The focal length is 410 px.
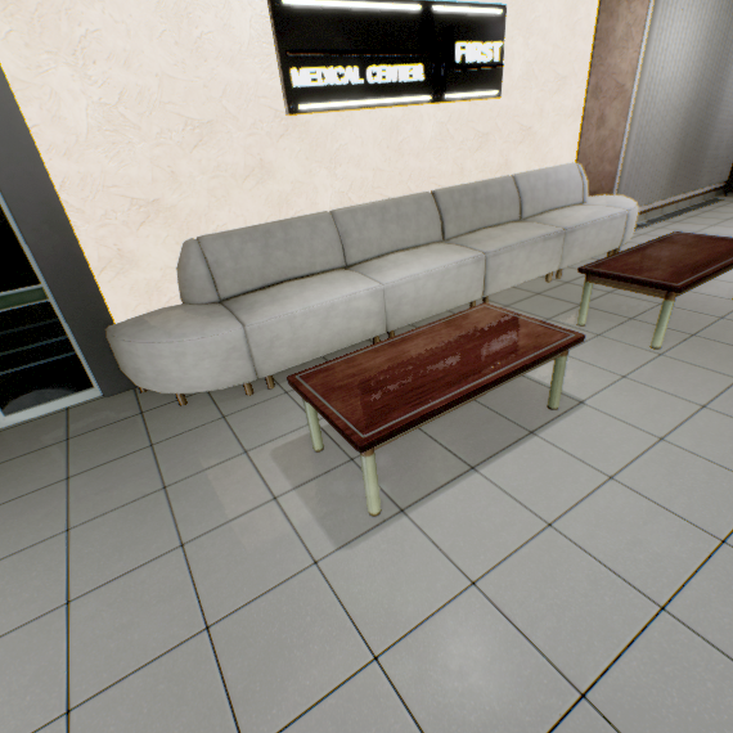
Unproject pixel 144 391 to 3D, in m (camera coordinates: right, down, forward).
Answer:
(-1.86, 0.22, 3.46)

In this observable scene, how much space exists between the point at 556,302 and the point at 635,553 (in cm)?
302

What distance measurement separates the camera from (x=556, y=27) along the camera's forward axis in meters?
4.64

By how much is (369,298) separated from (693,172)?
23.4 feet

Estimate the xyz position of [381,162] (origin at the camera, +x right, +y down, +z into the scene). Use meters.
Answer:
(0.14, -1.97, 4.08)

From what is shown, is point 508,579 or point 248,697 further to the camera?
point 508,579

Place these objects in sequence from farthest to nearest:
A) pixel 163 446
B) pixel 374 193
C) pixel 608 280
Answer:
1. pixel 374 193
2. pixel 608 280
3. pixel 163 446

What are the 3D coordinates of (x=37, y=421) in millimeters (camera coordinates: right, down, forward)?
(-2577, 433, 3222)

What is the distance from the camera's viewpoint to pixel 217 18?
3.01m

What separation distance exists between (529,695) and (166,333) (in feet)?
9.32

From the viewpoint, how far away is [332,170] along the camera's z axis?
151 inches

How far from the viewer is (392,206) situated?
4.11m

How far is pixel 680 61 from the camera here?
5818mm

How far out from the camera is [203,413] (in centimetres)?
309

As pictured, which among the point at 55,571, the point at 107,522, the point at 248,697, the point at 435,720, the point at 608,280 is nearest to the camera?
the point at 435,720

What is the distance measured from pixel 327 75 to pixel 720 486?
3885mm

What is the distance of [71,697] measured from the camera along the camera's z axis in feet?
4.83

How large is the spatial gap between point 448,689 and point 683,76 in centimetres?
812

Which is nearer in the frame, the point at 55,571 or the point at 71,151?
the point at 55,571

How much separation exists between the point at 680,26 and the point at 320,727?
8.24 m

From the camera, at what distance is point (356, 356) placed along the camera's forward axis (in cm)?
249

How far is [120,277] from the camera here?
10.6 feet

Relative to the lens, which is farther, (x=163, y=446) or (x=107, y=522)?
(x=163, y=446)
